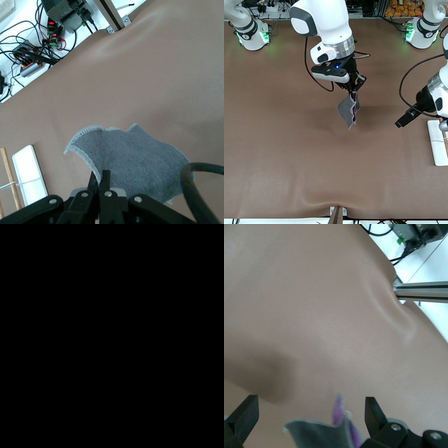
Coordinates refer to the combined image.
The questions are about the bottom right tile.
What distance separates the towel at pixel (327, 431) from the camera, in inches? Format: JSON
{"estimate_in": 11.3}
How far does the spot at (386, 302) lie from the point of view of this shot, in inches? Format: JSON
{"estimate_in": 23.4}
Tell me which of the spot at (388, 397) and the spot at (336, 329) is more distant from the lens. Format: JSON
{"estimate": "spot at (388, 397)"}
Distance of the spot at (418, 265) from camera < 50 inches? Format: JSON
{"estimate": true}
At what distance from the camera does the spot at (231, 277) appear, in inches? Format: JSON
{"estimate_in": 16.5}
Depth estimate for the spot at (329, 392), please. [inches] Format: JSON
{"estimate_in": 23.1}
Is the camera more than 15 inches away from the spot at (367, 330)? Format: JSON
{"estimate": true}
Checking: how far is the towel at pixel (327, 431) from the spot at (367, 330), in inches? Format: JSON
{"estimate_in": 14.5}
